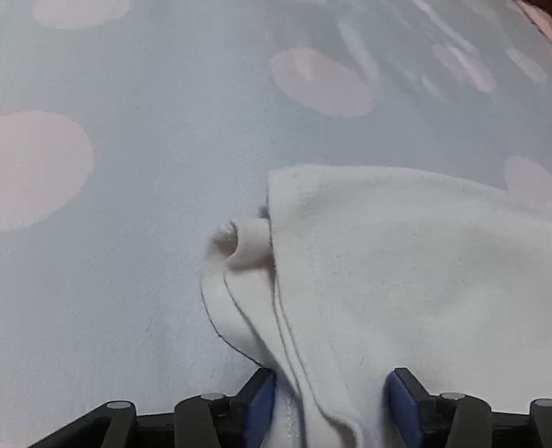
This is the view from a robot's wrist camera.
1. camera to the dotted bedspread @ (102, 122) distance pls
Measure in centimetres.
19.2 centimetres.
2. What depth does the camera see the spot at (506, 288) at (centimetres)?
16.1 centimetres.
3. Depth of the spot at (163, 304) from the viewer (centimetres)?
15.0 centimetres.
4. Estimate the camera's range to the spot at (255, 436). Measure in centimetres.
10.0 centimetres.
5. By what amount is the spot at (369, 59) deeper than the spot at (195, 216) (centimetres)?
12.3 centimetres.
6. Camera-to-spot at (285, 14) range (centimetres)?
30.2 centimetres.
7. Camera-to-spot at (125, 413) range (centimetres)?
8.8 centimetres.
